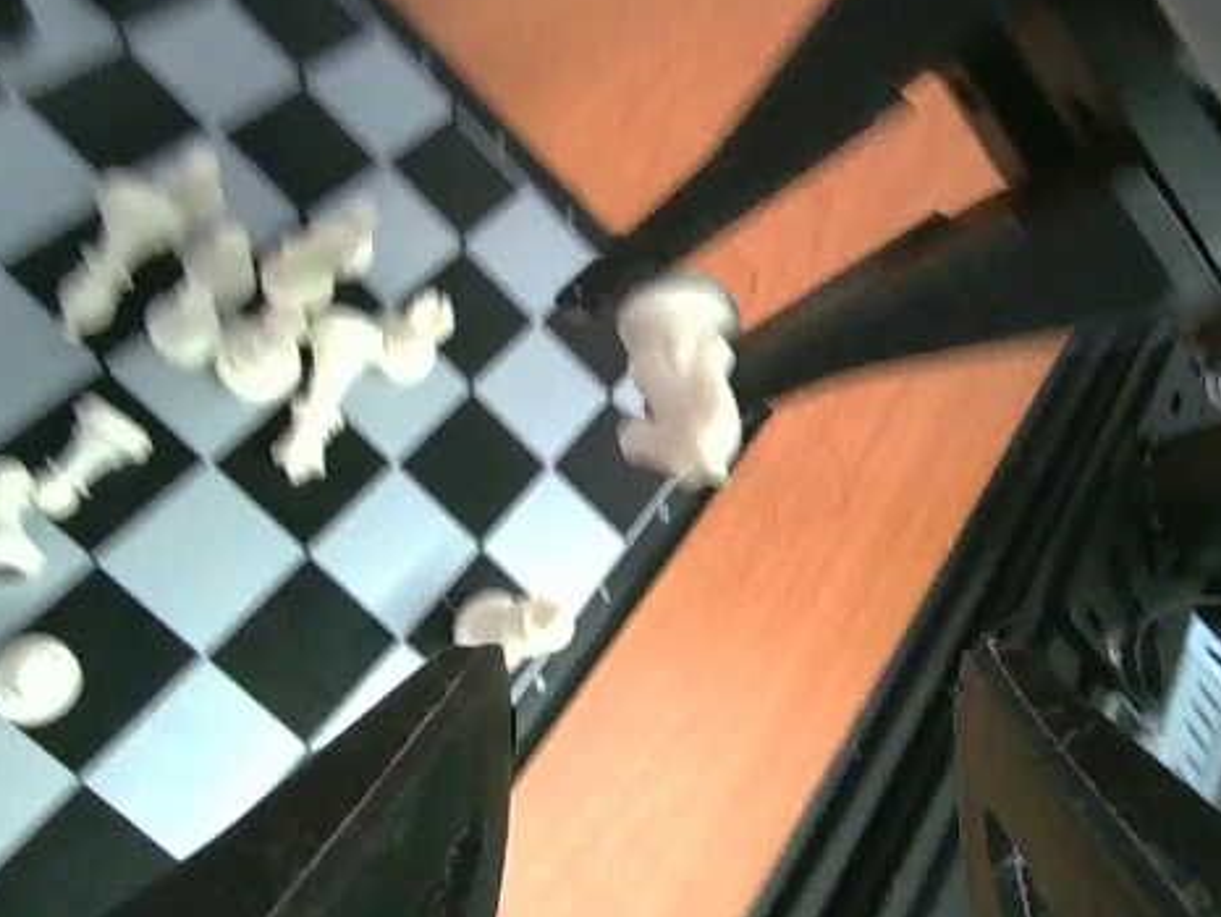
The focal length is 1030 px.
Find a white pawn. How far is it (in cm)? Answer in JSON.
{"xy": [106, 441], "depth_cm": 22.0}
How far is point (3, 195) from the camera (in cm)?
23.6
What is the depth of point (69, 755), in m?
0.208
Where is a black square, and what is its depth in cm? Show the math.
Position in the image: (310, 643)
Edges: (260, 609), (349, 690)
Span in the image = √((349 − 260)² + (690 − 609)²) = 120 px
Actual span ≈ 2.8 cm
Distance from the camera = focal length × actual span / span in the image = 1030 × 2.8 / 120 = 24.0 cm
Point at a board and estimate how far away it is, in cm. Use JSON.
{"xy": [234, 609], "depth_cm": 23.4}
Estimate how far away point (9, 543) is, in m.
0.203
